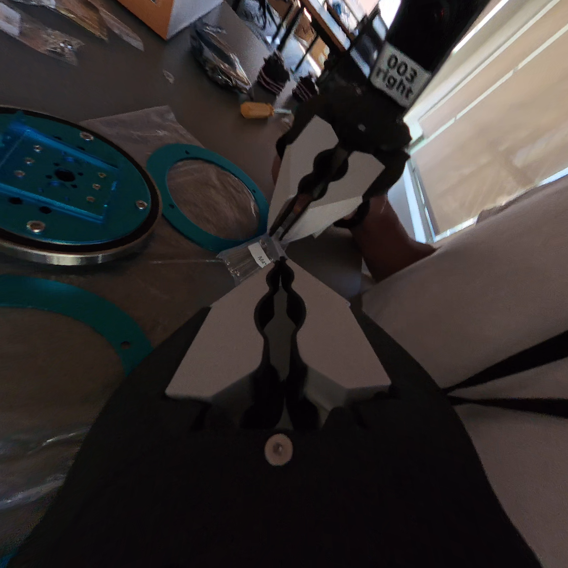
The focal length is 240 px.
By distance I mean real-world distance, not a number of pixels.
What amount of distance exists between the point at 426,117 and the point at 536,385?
213.93 inches

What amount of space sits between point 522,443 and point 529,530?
4.2cm

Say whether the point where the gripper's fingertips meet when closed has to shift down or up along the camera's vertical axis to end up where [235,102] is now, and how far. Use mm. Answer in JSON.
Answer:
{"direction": "up", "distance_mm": 231}

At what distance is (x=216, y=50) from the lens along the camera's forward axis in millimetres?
299

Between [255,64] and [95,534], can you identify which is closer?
[95,534]

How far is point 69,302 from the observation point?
12.0 centimetres

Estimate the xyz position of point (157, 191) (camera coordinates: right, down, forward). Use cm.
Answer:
(-8.6, -6.3, 16.1)

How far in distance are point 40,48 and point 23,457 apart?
0.852 feet

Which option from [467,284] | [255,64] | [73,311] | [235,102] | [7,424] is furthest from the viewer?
[255,64]

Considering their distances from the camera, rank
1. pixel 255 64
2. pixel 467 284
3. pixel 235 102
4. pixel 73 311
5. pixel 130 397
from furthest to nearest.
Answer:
pixel 255 64, pixel 235 102, pixel 467 284, pixel 73 311, pixel 130 397

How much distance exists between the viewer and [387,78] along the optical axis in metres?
0.181

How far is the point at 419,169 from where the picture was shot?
3.350 meters

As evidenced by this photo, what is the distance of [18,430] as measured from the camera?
93 millimetres

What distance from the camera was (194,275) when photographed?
17.2 centimetres

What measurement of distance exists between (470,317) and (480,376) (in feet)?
0.162

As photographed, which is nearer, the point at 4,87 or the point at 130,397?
the point at 130,397

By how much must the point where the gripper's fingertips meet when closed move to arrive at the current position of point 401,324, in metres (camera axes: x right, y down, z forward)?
(0.122, 0.056, 0.095)

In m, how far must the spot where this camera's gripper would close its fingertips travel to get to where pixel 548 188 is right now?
0.286

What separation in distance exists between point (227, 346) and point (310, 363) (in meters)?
0.027

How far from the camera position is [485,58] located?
11.940ft

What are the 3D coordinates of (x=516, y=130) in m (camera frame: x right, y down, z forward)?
(2.265, -1.488, 2.316)

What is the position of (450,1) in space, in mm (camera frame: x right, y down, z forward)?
(91, -154, 130)

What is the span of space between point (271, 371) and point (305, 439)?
131mm

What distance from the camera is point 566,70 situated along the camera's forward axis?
7.358 ft

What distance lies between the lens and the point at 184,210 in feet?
0.630

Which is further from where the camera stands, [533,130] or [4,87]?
[533,130]

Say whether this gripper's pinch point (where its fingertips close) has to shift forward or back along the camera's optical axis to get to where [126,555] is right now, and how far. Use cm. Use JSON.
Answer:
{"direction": "back", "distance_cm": 11.5}
